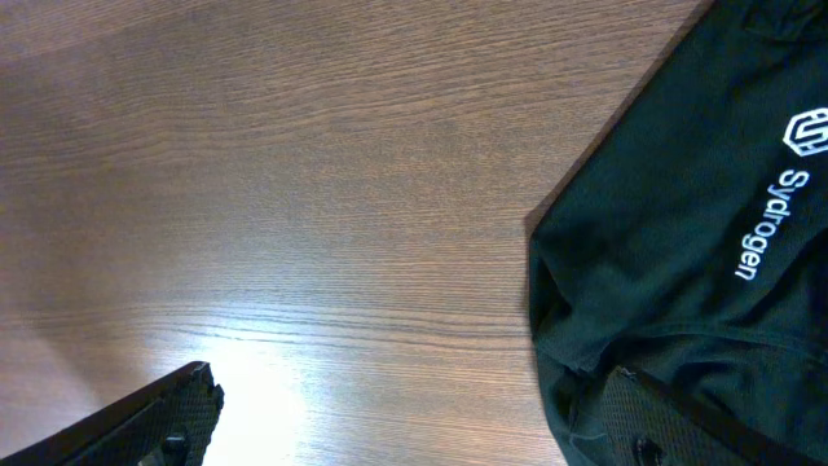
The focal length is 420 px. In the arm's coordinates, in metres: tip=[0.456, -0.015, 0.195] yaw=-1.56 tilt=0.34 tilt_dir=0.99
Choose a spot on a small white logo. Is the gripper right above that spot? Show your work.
Small white logo: at (806, 133)
Where the gripper would land: (496, 215)
Error right in the image ≈ 0.156 m
Error up in the image ≈ 0.055 m
Image right, in the arm's axes = (cos(yaw), sin(yaw)) = (cos(-1.56), sin(-1.56)) = (0.011, -1.000)
Image up, in the arm's axes = (-sin(yaw), cos(yaw)) = (1.000, 0.011)
Move = error right × image right + error up × image up = 0.156 × (0.011, -1.000) + 0.055 × (1.000, 0.011) = (0.057, -0.155) m
Target = tip + move = (0.456, -0.015) + (0.057, -0.155) = (0.513, -0.170) m
Length of the move = √(0.057² + (-0.155)²) = 0.165 m
Lined up (within 0.02 m)? 0.165 ≥ 0.02, so no
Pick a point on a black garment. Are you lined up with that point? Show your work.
Black garment: at (679, 245)
Where the gripper would land: (496, 215)
Error right in the image ≈ 0.108 m
Error up in the image ≈ -0.009 m
Image right, in the arm's axes = (cos(yaw), sin(yaw)) = (cos(-1.56), sin(-1.56)) = (0.011, -1.000)
Image up, in the arm's axes = (-sin(yaw), cos(yaw)) = (1.000, 0.011)
Move = error right × image right + error up × image up = 0.108 × (0.011, -1.000) + (-0.009) × (1.000, 0.011) = (-0.008, -0.108) m
Target = tip + move = (0.456, -0.015) + (-0.008, -0.108) = (0.448, -0.123) m
Length of the move = √((-0.008)² + (-0.108)²) = 0.108 m
Lined up (within 0.02 m)? 0.108 ≥ 0.02, so no
